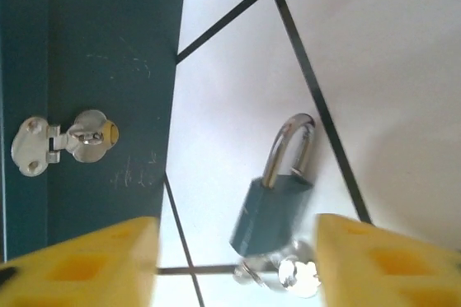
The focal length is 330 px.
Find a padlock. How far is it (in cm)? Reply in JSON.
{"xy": [272, 202], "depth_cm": 11.1}
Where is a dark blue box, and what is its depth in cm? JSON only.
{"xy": [90, 35], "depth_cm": 12.7}
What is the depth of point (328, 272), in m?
0.081
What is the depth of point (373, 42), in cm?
9.5
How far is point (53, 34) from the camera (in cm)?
11.7
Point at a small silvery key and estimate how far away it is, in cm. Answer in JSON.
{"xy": [294, 274], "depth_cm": 12.2}
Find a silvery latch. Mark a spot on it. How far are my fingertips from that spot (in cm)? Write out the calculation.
Where the fingertips would meet: at (236, 232), depth ≈ 9.3 cm
Silvery latch: at (63, 143), depth ≈ 12.7 cm
Forward = object depth − fingertip depth = 12.7 − 9.3 = 3.4 cm
Right of the fingertips ≈ -6.7 cm
Down from the fingertips ≈ -2.2 cm
Total distance = √(forward² + right² + down²) = √(3.4² + (-6.7)² + (-2.2)²) = 7.8 cm
